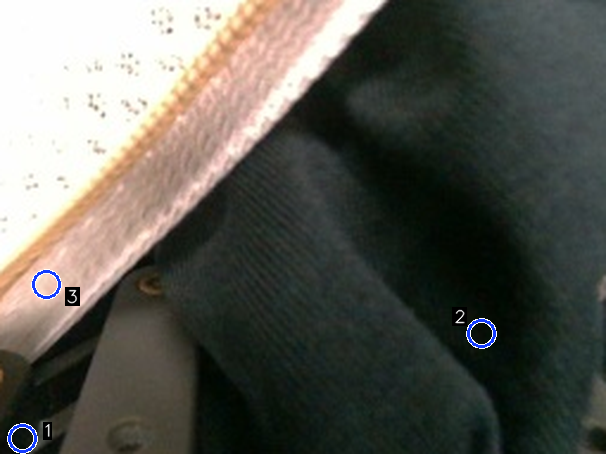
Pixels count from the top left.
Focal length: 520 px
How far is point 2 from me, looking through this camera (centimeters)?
6.3
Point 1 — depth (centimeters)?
6.1
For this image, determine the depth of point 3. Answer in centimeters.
8.0
